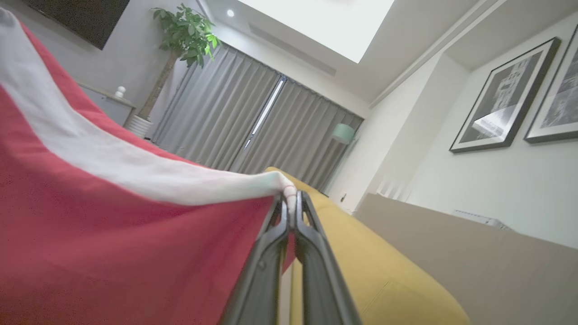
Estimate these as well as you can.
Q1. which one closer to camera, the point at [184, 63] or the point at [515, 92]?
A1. The point at [515, 92].

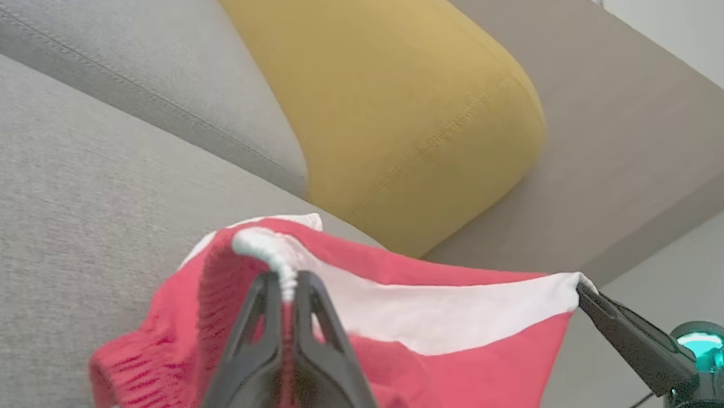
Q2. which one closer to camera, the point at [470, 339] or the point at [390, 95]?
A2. The point at [470, 339].

